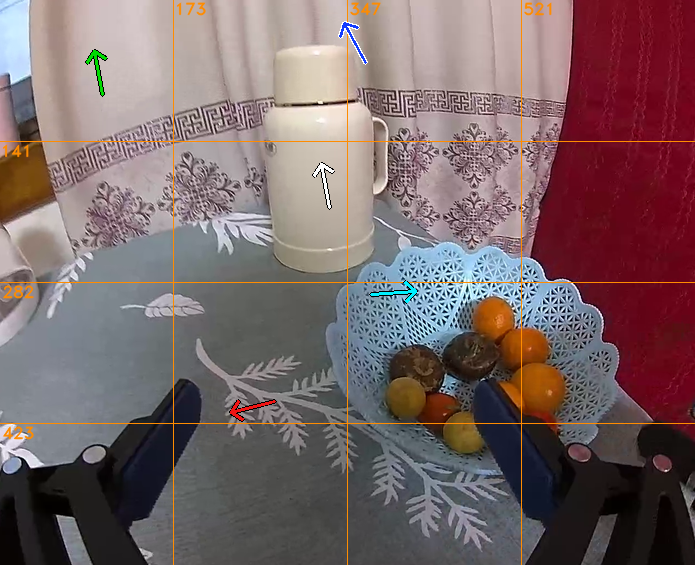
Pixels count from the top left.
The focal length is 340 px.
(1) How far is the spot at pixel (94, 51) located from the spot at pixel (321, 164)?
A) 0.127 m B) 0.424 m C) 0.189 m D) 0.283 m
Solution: B
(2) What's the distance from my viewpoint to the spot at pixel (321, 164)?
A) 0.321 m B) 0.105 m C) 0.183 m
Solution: A
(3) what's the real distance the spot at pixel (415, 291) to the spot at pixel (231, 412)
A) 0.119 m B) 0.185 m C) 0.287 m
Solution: B
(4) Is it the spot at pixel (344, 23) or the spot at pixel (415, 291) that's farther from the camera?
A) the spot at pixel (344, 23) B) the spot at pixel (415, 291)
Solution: A
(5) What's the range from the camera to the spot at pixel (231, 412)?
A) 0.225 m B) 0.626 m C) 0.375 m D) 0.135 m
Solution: A
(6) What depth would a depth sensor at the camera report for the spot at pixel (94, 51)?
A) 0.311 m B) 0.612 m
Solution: A
